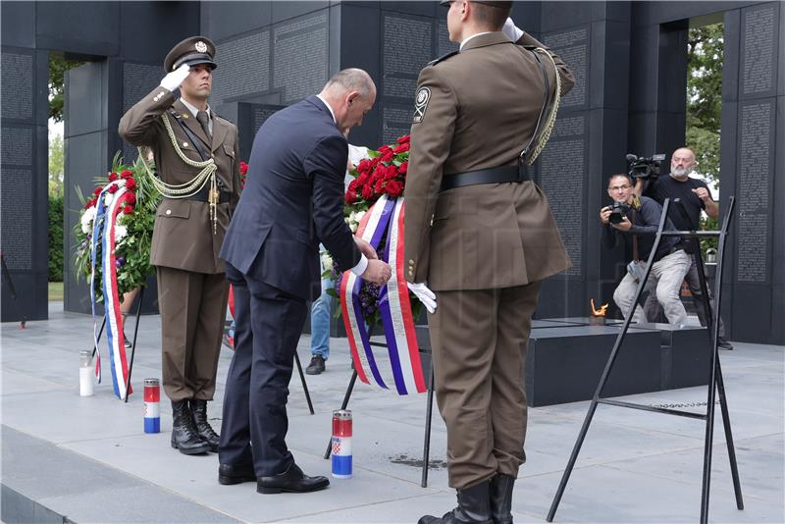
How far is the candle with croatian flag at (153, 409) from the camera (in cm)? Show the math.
Endpoints: (152, 377), (152, 433)
Physical span ≈ 31.4 cm
Span in pixels = 433 − 377 = 56 px
Focal length ≈ 960 px
Distance = focal length × physical span / span in pixels = 960 × 31.4 / 56 = 538.3 cm
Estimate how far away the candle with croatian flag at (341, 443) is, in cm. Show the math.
Endpoints: (342, 409), (341, 477)
Physical span ≈ 30.8 cm
Span in pixels = √((342 − 341)² + (477 − 409)²) = 68 px
Distance = focal length × physical span / span in pixels = 960 × 30.8 / 68 = 434.8 cm
